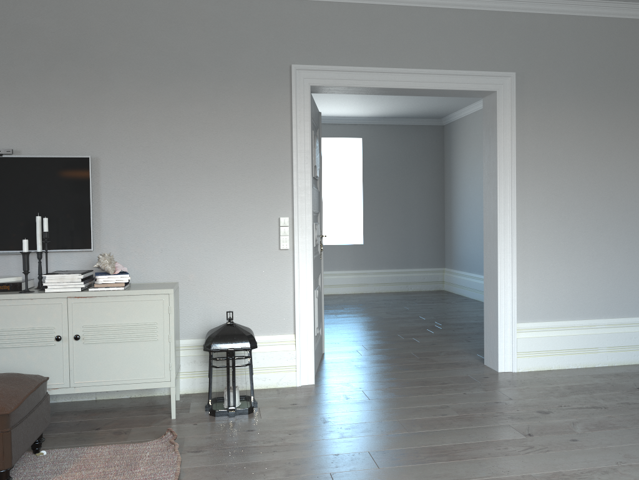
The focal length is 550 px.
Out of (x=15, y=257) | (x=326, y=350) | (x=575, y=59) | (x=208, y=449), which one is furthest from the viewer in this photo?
(x=326, y=350)

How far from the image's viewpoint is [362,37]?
3.88m

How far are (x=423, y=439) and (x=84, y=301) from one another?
6.54 feet

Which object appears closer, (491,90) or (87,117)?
(87,117)

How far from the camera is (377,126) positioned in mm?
8714

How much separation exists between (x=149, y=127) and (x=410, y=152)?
582 centimetres

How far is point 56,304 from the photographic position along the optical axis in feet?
10.1

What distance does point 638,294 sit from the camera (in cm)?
431

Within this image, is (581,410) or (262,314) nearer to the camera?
(581,410)

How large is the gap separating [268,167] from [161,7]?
1.25 meters

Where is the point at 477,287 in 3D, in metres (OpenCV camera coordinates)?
(2.21, 0.71, 7.76)

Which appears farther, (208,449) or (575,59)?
(575,59)

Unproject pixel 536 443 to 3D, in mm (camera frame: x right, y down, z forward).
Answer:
(1094, 1043, 2791)

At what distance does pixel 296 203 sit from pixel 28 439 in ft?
6.82

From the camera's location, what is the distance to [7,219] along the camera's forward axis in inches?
137

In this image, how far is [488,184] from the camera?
13.8 feet

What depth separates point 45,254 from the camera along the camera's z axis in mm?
3243

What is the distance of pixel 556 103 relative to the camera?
415cm

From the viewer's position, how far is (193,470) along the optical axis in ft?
8.32

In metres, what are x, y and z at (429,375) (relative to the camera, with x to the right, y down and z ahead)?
(0.80, 1.01, 4.04)

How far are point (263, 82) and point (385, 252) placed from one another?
17.7 ft

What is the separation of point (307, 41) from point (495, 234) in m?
1.94

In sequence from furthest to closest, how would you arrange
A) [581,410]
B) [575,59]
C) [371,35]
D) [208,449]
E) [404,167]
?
[404,167] → [575,59] → [371,35] → [581,410] → [208,449]
